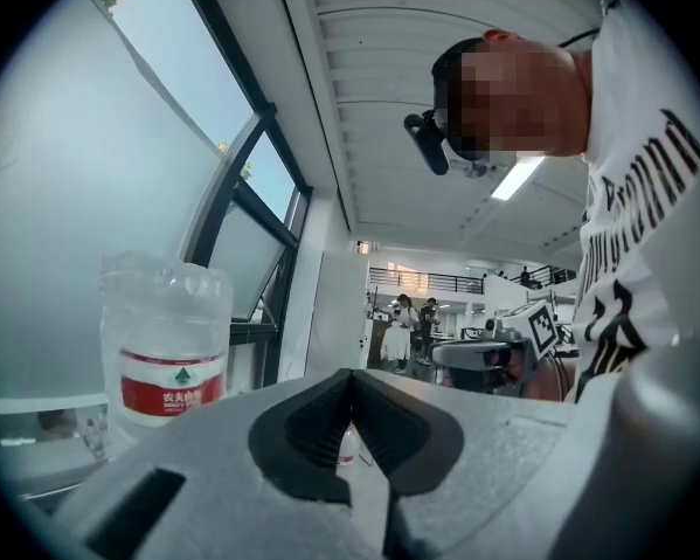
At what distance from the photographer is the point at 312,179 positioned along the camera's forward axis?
67.75 inches

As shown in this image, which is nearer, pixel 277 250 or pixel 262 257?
pixel 262 257

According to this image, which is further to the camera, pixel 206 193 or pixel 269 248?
pixel 269 248

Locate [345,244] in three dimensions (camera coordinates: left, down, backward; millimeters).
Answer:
(73, -553, -2747)

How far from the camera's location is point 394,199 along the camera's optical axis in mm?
2285

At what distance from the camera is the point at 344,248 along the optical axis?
264.4cm

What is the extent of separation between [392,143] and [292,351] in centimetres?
215.3

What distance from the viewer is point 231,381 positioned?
138.1cm

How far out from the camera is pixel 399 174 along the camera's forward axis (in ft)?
6.03

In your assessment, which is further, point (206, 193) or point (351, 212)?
point (351, 212)

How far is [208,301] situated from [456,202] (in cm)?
269.5

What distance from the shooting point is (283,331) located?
1.48m

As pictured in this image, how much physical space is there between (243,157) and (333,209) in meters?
1.18

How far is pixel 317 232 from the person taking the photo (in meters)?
1.68

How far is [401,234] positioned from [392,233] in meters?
0.16

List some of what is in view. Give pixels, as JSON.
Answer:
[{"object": "big water jug", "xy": [163, 338]}]

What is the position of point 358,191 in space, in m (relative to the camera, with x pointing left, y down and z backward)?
(-0.109, -1.188, -2.221)

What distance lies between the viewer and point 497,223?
2.26m
